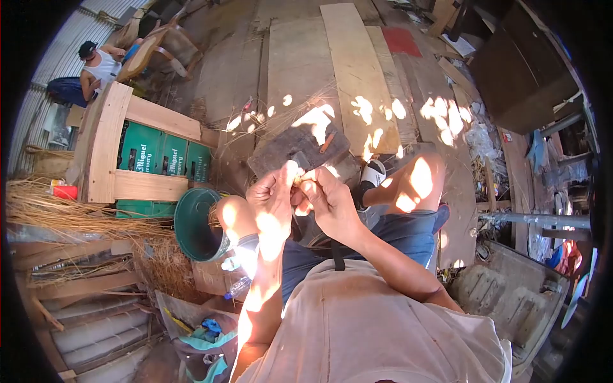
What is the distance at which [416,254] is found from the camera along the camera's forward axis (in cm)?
43.1

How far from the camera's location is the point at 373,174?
83.5 centimetres

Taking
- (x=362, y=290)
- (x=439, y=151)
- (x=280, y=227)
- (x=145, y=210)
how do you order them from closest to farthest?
1. (x=280, y=227)
2. (x=362, y=290)
3. (x=145, y=210)
4. (x=439, y=151)

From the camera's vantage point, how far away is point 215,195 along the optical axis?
2.303 ft

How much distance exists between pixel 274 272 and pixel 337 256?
21.8cm

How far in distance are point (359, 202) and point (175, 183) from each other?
822mm

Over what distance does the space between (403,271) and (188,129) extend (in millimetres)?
1048

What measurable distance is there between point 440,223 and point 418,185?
0.550 m

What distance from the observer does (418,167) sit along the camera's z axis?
42.2 cm

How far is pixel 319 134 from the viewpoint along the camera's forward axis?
1.693 ft

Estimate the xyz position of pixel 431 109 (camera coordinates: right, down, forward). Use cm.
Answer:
(70.4, -53.2, 85.1)

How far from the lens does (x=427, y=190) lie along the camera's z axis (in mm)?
407

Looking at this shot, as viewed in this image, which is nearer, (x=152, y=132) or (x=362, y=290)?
(x=362, y=290)

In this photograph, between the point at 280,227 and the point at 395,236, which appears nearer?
the point at 280,227

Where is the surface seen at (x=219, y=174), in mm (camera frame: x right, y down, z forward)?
(-499, -170, 1035)

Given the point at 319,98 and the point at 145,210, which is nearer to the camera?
the point at 145,210

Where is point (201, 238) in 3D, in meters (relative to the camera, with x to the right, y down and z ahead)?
(-0.510, 0.166, 0.844)

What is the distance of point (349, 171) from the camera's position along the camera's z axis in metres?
0.612

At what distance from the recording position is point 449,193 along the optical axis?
2.652 ft

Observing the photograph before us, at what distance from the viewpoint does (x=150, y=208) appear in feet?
2.262

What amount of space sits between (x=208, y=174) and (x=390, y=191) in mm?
1025

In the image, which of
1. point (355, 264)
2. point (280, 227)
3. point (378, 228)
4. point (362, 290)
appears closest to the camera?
point (280, 227)

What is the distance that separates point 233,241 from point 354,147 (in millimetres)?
689
